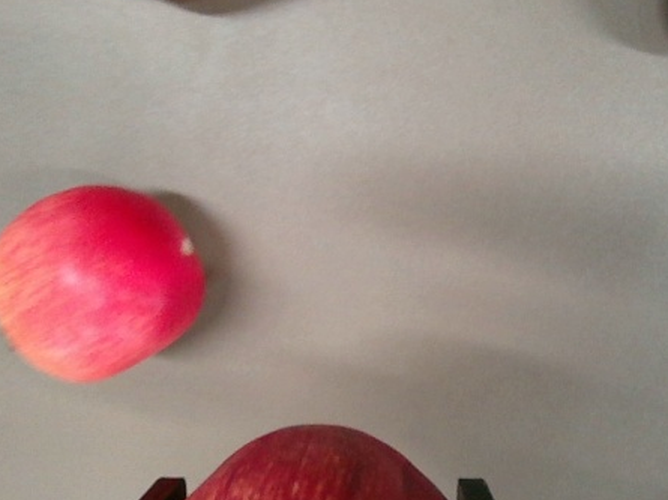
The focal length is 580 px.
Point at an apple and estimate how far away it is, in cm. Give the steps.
Location: (96, 274)
Edge pixels: (50, 195), (134, 364)
Size in pixels = √((134 - 50)² + (364 - 195)²) = 189 px
Real size ≈ 7.0 cm
Depth = focal length · real size / size in pixels = 580 · 7.0 / 189 = 21.5 cm
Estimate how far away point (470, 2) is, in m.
0.23
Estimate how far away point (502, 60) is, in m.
0.23
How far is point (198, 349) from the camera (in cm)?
28.1
